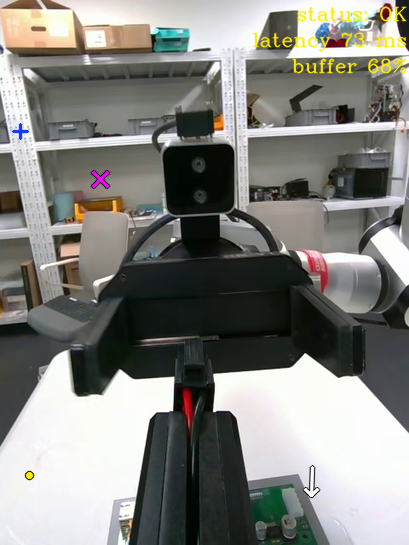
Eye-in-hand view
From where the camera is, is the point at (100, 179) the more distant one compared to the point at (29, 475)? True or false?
true
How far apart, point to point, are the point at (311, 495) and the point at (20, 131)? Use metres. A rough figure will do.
2.6
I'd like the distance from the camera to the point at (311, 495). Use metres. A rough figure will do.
0.5
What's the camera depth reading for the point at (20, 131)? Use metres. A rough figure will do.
2.2
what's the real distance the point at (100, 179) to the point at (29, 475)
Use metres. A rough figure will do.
2.6
